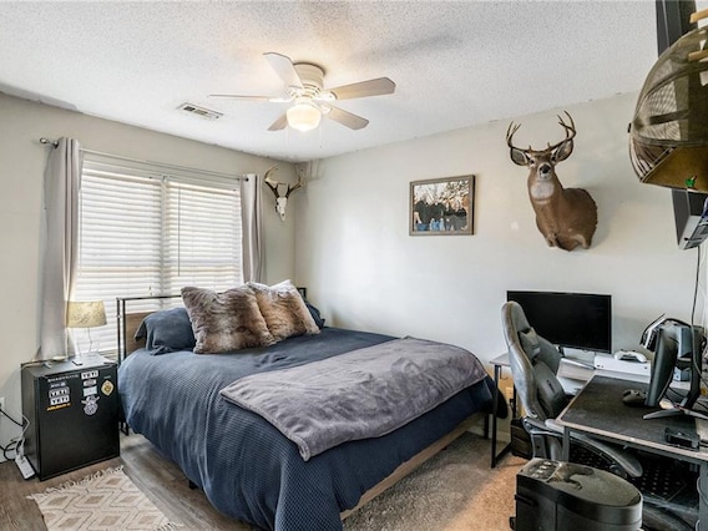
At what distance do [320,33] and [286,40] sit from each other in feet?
0.63

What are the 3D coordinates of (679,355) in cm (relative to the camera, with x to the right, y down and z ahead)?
(148, 41, 190)

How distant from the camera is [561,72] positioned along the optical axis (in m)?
2.50

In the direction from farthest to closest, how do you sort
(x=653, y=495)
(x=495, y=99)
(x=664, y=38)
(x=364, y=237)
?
(x=364, y=237) > (x=495, y=99) > (x=653, y=495) > (x=664, y=38)

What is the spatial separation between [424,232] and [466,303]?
29.6 inches

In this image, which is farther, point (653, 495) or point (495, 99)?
point (495, 99)

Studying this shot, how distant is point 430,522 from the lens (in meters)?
2.22

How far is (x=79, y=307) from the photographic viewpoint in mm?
2837

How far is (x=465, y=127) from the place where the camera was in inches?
138

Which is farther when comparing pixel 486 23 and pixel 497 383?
pixel 497 383

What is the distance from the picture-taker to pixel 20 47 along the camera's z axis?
214cm

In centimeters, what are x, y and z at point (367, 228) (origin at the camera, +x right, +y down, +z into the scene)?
(13, -38, 424)

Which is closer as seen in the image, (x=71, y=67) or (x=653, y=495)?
(x=653, y=495)

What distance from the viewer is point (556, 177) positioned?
275cm

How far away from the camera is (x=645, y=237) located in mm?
2762

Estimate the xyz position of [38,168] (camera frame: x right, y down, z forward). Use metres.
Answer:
(-2.34, -0.72, 2.92)

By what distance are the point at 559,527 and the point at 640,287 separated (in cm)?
245

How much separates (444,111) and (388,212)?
3.88 ft

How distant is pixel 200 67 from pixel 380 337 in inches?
98.9

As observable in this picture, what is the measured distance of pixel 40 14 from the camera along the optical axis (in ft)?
6.09

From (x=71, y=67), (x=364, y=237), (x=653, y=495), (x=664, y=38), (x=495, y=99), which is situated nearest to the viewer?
(x=664, y=38)

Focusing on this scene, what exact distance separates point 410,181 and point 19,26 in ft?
9.65

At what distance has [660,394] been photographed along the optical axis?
182cm
